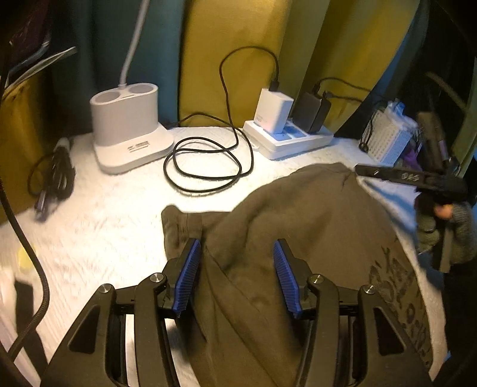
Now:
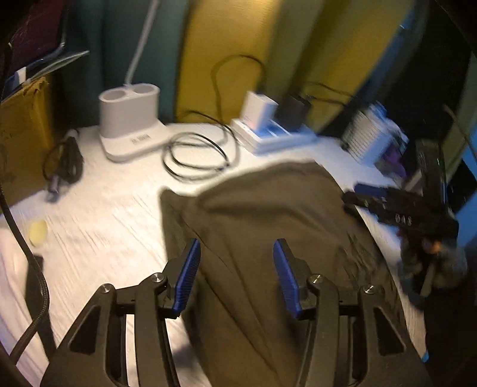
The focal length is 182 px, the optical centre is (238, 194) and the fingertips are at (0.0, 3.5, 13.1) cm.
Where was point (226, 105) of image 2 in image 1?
[237, 105]
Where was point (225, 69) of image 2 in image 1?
[234, 63]
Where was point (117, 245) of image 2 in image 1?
[111, 274]
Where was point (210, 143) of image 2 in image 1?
[220, 148]
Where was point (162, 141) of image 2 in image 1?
[164, 148]
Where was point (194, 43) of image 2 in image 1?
[197, 35]
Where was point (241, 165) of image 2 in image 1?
[256, 172]
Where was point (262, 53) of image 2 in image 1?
[274, 43]
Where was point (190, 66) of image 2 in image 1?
[194, 62]
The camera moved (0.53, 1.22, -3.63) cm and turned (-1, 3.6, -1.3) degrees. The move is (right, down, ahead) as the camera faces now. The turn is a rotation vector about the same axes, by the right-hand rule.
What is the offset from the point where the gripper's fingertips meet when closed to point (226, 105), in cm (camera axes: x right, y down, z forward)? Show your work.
Match in image 1: (237, 105)
Lens distortion: small
Corrected for the turn = (237, 105) rotated by (1, -3.6, 1.3) degrees = (228, 101)
Shift in y = 101 − 105 = -4 px, too small to triangulate
Depth ≈ 29.4 cm
Right of the camera ≈ -2.1 cm
Down from the camera ≈ -15.9 cm
From the fingertips = (right, down, depth) − fingertips = (-2.1, -15.9, 29.4) − (0.0, 3.5, 13.1) = (-2.1, -19.4, 16.3) cm
Between the fingers? no
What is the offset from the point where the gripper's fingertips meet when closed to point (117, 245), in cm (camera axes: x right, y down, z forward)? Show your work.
Match in image 1: (111, 274)
Lens distortion: too large to triangulate
Depth ≈ 13.6 cm
Right of the camera ≈ -11.1 cm
Down from the camera ≈ 4.7 cm
From the fingertips = (right, down, depth) − fingertips = (-11.1, 4.7, 13.6) − (0.0, 3.5, 13.1) = (-11.1, 1.2, 0.5) cm
Between the fingers? no
